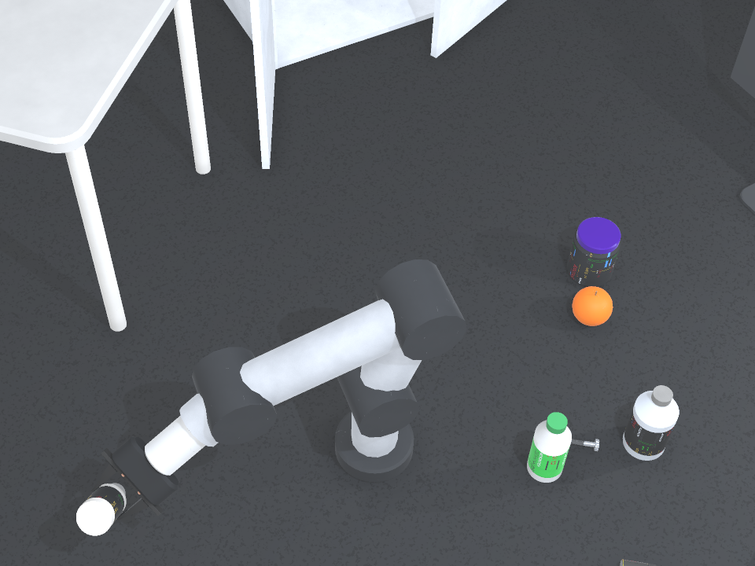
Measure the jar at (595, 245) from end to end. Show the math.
Actual size ≈ 12.2 cm
Edge pixels: (586, 285), (603, 217)
Size in pixels = √((603 − 586)² + (285 − 217)²) = 70 px
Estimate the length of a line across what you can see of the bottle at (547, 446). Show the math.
Actual size ≈ 5.3 cm
Edge pixels: (532, 442), (567, 452)
Size in pixels = √((567 − 532)² + (452 − 442)²) = 36 px
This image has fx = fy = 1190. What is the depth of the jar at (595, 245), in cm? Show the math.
Distance = focal length × actual size / size in pixels = 1190 × 12.2 / 70 = 207.4 cm
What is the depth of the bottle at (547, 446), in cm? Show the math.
Distance = focal length × actual size / size in pixels = 1190 × 5.3 / 36 = 175.2 cm
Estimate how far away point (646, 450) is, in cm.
183.9
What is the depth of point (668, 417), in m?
1.78
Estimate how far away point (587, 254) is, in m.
2.01
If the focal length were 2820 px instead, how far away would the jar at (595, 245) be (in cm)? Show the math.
Distance = focal length × actual size / size in pixels = 2820 × 12.2 / 70 = 491.5 cm
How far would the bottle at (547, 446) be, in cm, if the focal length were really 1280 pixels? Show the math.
Distance = focal length × actual size / size in pixels = 1280 × 5.3 / 36 = 188.4 cm
